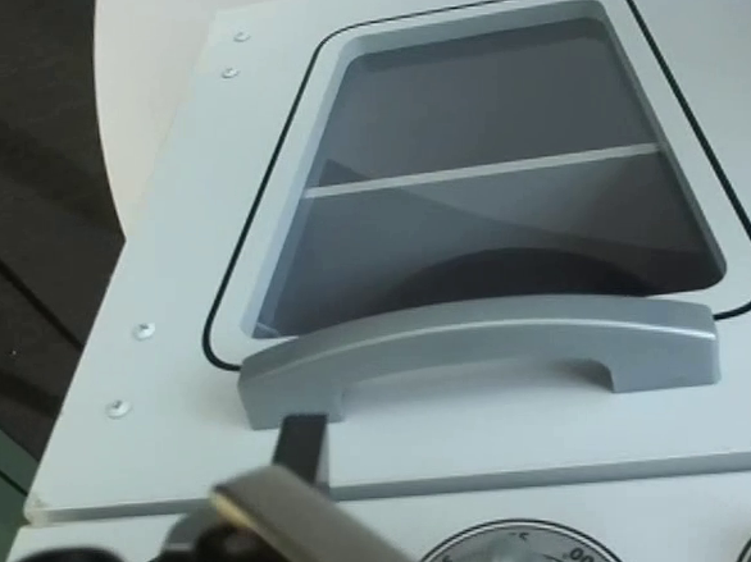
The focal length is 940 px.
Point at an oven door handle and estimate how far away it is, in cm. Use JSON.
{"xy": [642, 336], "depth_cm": 22.7}
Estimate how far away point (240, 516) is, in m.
0.112
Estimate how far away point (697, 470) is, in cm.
22.4
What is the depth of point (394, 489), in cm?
23.6
